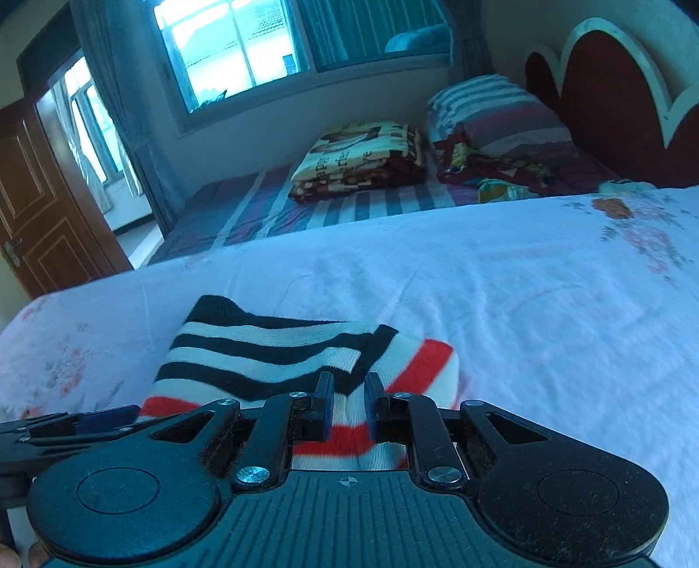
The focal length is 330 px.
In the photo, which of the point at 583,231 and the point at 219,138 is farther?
the point at 219,138

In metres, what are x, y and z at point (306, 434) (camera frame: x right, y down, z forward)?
(-0.013, 0.040, 0.091)

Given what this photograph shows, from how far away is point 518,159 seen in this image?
0.95 m

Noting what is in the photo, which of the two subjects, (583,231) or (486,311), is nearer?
(486,311)

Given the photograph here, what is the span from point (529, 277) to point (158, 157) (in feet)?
6.67

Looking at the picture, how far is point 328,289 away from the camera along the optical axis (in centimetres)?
33.4

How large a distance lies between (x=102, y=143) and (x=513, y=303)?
459.1 cm

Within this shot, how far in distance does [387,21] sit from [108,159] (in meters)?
3.63

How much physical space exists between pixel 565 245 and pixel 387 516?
1.147ft

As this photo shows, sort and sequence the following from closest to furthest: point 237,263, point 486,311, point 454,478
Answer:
1. point 454,478
2. point 486,311
3. point 237,263

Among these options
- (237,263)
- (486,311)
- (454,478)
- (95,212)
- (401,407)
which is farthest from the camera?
(95,212)

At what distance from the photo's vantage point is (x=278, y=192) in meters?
1.35

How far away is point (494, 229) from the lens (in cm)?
34.5

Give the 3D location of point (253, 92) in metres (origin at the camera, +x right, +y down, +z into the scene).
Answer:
(-0.523, -1.130, 1.468)

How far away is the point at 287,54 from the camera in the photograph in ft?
4.93

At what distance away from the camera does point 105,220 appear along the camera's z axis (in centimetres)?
208.0

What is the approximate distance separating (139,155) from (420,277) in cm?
193.4

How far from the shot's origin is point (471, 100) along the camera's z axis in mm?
1052

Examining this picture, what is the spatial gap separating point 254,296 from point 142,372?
160 mm

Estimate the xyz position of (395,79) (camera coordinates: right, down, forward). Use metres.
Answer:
(0.235, -1.132, 1.392)

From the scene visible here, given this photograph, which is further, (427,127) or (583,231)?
(427,127)

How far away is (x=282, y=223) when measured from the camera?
1.11 m

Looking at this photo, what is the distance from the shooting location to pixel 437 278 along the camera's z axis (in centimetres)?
30.8
